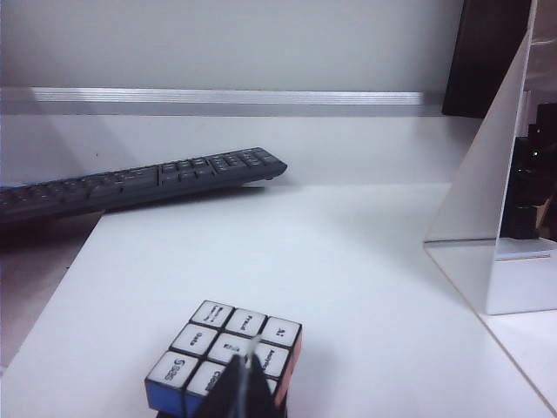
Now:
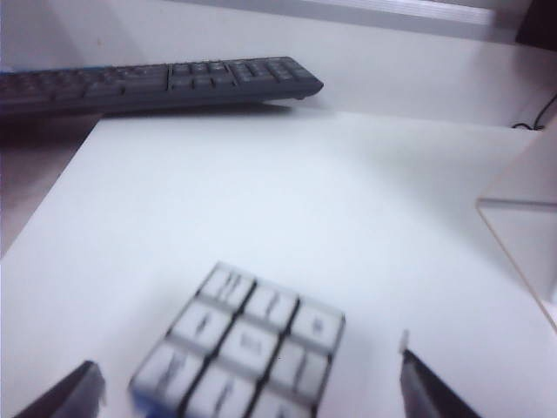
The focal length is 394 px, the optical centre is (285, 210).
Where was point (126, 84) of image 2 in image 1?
[123, 184]
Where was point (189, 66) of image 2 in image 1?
[175, 164]
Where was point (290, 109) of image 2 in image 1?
[263, 188]
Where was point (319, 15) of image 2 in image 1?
[280, 113]
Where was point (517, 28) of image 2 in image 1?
[442, 103]
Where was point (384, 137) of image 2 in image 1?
[344, 201]
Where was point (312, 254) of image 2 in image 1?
[285, 297]
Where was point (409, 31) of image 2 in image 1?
[355, 117]
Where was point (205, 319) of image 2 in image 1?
[197, 335]
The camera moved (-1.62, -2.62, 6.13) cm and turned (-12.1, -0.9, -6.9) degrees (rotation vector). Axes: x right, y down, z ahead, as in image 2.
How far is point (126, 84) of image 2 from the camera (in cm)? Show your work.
Same point in image 1: (123, 184)
Lens distortion: small
With the camera's turn undone = (123, 184) rotated by (12.1, 0.9, 6.9) degrees = (133, 79)
Shift in x = 133 - 126 = 7 px, too small to triangulate
Depth ≈ 38.9 cm
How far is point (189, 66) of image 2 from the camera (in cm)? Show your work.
Same point in image 1: (175, 164)
Lens distortion: small
With the camera's turn undone = (175, 164) rotated by (12.1, 0.9, 6.9) degrees = (188, 63)
Shift in y = 63 - 66 = -3 px, too small to triangulate
Depth ≈ 46.5 cm
